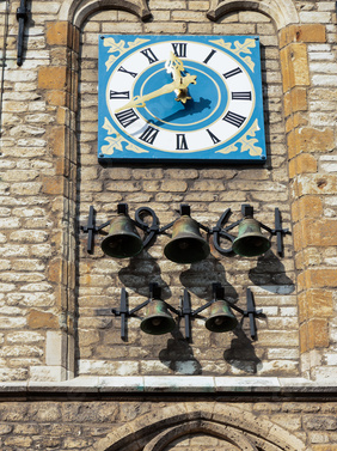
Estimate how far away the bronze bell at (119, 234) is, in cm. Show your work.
Edges: (121, 214), (121, 258)
Actual size ≈ 29.7 cm
Apparent size = 258 - 214 = 44 px
Focal length ≈ 2440 px
Distance = focal length * actual size / apparent size = 2440 * 29.7 / 44 = 1647.0 cm
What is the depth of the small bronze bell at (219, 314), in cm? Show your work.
Edges: (221, 299), (221, 332)
Actual size ≈ 21.7 cm
Apparent size = 332 - 299 = 33 px
Distance = focal length * actual size / apparent size = 2440 * 21.7 / 33 = 1604.5 cm
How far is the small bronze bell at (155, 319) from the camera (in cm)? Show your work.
Edges: (140, 324), (175, 324)
Actual size ≈ 23.4 cm
Apparent size = 175 - 140 = 35 px
Distance = focal length * actual size / apparent size = 2440 * 23.4 / 35 = 1631.3 cm
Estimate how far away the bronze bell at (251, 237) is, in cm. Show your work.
Edges: (250, 217), (250, 257)
Actual size ≈ 27.0 cm
Apparent size = 257 - 217 = 40 px
Distance = focal length * actual size / apparent size = 2440 * 27.0 / 40 = 1647.0 cm
